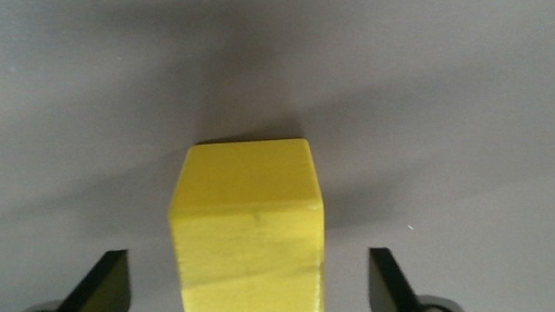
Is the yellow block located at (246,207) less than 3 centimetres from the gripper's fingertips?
nope
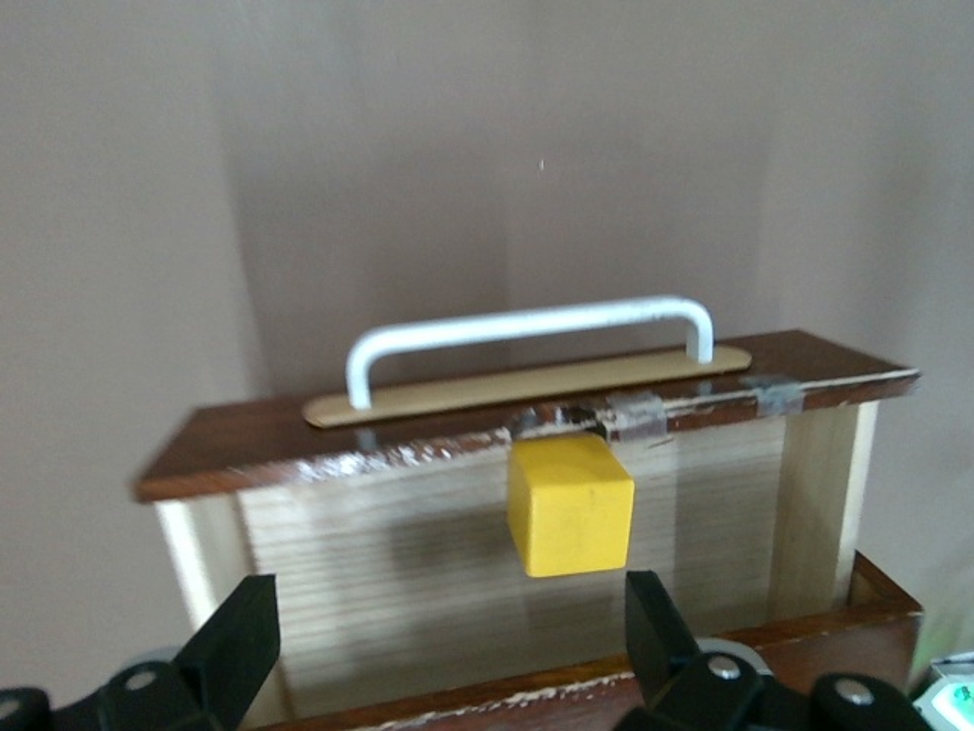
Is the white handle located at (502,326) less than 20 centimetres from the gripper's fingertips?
yep
